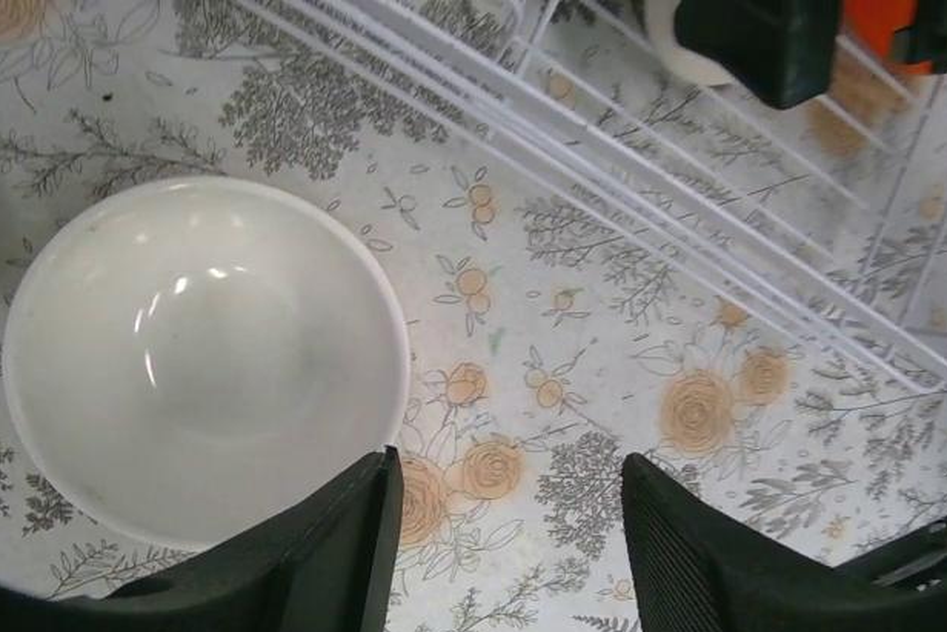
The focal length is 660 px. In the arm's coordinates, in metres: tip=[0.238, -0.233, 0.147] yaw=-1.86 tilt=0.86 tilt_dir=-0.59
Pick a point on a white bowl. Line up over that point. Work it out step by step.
White bowl: pixel (208, 354)
Spot straight below the gripper: (405, 401)
Offset right in the picture ~ -0.076 m
Offset up in the picture ~ 0.020 m
Picture right, in the arm's axes = (cos(yaw), sin(yaw)) = (cos(-1.86), sin(-1.86)) = (-0.285, -0.958)
Picture up, in the arm's axes = (-sin(yaw), cos(yaw)) = (0.958, -0.285)
Move = offset right * picture right + offset up * picture up = -0.076 * (-0.285, -0.958) + 0.020 * (0.958, -0.285) = (0.041, 0.067) m
New position = tip + move = (0.238, -0.233) + (0.041, 0.067) = (0.279, -0.166) m
Distance to move = sqrt(0.041**2 + 0.067**2) = 0.079 m
Lined up before moving (within 0.02 m)? 0.079 >= 0.02, so no
